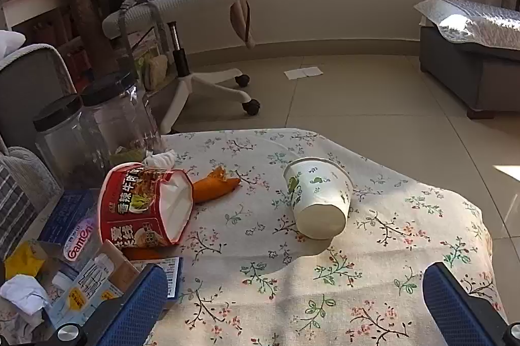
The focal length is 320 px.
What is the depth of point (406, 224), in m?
0.333
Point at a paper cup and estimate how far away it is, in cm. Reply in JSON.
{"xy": [320, 197], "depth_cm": 31.3}
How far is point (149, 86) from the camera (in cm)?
155.2
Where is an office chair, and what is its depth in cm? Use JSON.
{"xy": [182, 1], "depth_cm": 79.0}
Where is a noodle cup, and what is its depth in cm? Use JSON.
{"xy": [144, 204], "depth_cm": 30.6}
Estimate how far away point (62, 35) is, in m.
1.082
